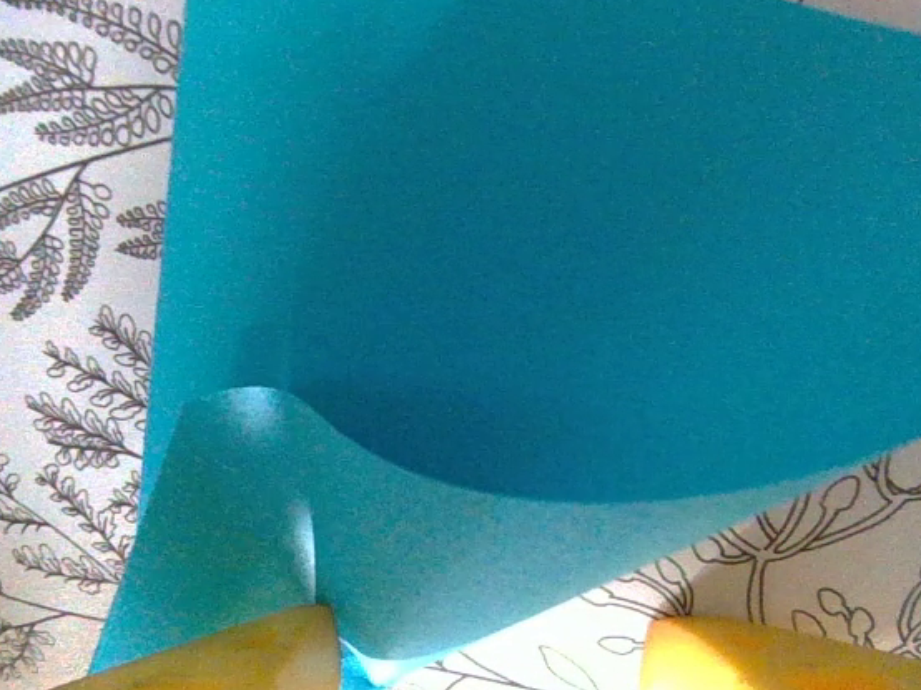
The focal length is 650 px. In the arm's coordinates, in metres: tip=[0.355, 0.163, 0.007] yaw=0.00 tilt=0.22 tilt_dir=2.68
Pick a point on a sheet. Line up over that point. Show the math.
Sheet: at (594, 238)
Where the gripper would land: (506, 634)
Gap right in the picture ≈ 0.011 m
Gap up in the picture ≈ 0.057 m
Picture right, in the arm's axes = (cos(yaw), sin(yaw)) = (cos(0.00), sin(0.00)) = (1.000, 0.000)
Picture up, in the arm's axes = (-sin(yaw), cos(yaw)) = (0.000, 1.000)
Move = gap right * picture right + gap up * picture up = 0.011 * (1.000, 0.000) + 0.057 * (0.000, 1.000) = (0.011, 0.057) m
Target = tip + move = (0.355, 0.163) + (0.011, 0.057) = (0.366, 0.220) m
Length of the move = sqrt(0.011^2 + 0.057^2) = 0.058 m
Lined up before moving (within 0.02 m)? 0.058 >= 0.02, so no
